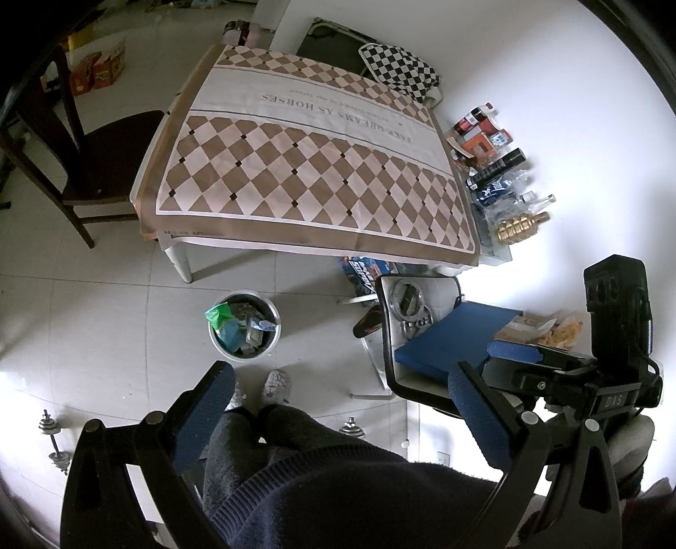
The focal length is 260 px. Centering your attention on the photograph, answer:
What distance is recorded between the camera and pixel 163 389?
0.865 metres

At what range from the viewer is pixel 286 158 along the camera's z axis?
1.669ft

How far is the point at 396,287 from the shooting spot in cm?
94.0

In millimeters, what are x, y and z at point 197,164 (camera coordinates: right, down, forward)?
(-285, -247, 416)

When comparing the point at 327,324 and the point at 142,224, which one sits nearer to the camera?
the point at 142,224

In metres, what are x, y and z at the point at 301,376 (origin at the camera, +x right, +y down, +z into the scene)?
(-0.186, 0.410, 1.161)

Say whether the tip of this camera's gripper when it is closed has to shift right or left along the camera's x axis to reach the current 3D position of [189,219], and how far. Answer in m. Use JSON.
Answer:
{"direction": "left", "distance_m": 0.284}

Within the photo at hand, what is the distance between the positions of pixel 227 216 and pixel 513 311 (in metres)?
1.000

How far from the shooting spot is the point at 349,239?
560 millimetres

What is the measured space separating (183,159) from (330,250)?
38.2cm

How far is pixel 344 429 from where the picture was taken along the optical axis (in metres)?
1.110

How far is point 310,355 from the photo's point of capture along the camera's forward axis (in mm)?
1202

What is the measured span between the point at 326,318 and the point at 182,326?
0.694m

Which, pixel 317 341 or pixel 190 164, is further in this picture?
pixel 317 341

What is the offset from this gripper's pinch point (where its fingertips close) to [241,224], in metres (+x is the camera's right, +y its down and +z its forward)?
(-0.190, -0.159, 0.328)

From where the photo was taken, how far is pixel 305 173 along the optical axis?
1.707 ft

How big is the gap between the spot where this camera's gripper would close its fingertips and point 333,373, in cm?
116.9

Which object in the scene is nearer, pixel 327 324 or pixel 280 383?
pixel 280 383

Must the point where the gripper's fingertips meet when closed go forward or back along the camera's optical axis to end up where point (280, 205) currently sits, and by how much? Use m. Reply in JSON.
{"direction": "forward", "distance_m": 0.345}

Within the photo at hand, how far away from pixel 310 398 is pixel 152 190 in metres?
1.075

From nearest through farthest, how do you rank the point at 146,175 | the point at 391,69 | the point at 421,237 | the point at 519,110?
the point at 146,175 → the point at 421,237 → the point at 519,110 → the point at 391,69

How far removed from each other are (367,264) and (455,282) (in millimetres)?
420

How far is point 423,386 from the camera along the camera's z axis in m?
0.763

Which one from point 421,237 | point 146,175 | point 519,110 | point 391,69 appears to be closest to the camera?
point 146,175

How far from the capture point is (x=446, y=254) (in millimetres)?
693

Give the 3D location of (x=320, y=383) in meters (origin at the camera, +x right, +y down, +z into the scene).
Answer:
(-0.100, 0.456, 1.194)

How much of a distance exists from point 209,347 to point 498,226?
4.191 ft
